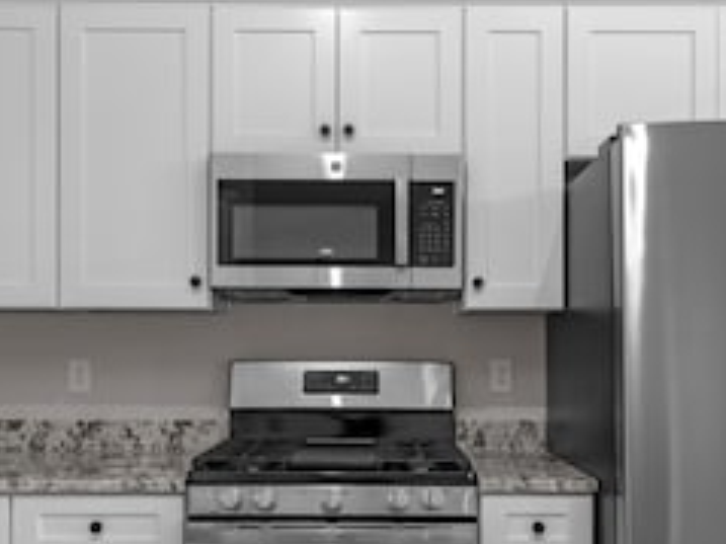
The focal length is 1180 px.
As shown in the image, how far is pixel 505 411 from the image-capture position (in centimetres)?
385

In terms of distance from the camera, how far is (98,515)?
3.10 m

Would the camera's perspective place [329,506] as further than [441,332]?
No

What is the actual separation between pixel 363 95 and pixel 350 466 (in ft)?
3.68

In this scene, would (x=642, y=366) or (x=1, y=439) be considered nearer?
(x=642, y=366)

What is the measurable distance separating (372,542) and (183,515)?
1.65 ft

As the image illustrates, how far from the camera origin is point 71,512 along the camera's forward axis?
310cm

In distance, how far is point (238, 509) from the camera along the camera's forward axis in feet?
9.86

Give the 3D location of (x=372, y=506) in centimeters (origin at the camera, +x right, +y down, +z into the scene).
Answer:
(2, 60, 301)

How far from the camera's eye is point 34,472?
3252 millimetres

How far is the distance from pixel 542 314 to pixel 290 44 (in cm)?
117

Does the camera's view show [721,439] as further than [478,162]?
No

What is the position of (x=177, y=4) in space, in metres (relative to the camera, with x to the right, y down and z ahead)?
(-0.54, -0.78, 3.55)

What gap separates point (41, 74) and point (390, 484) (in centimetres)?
160

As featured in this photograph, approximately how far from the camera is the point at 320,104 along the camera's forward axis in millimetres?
3545

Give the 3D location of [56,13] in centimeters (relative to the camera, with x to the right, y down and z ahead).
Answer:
(-90, -75, 354)

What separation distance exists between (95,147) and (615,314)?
162cm

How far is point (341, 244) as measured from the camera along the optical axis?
3.44 meters

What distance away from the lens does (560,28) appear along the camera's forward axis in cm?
354

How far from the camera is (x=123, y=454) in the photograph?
3823mm

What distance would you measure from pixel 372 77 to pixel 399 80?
81 mm
